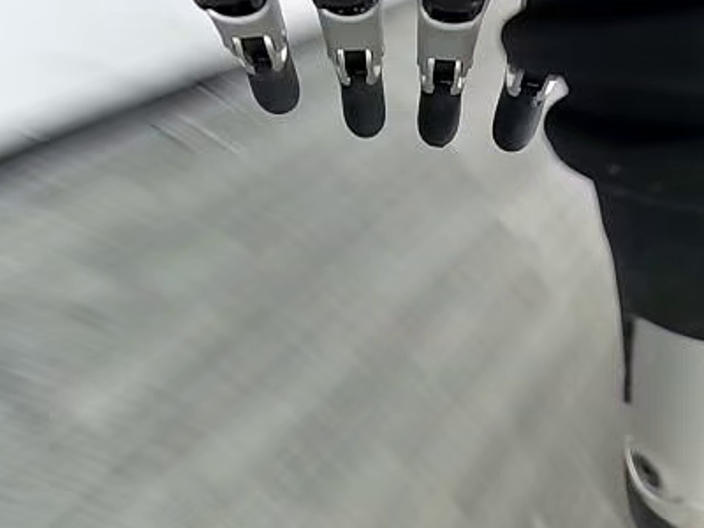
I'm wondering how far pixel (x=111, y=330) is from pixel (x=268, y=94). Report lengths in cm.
Approximately 48.1 cm.
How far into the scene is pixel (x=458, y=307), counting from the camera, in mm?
Close to 792 mm.
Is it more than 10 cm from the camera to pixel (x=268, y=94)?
Yes
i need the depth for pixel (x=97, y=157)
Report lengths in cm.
I'd say 61.4 cm.
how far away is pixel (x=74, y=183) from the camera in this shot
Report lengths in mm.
The camera is 597 mm from pixel (x=74, y=183).
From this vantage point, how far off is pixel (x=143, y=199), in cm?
Approximately 62.7 cm.
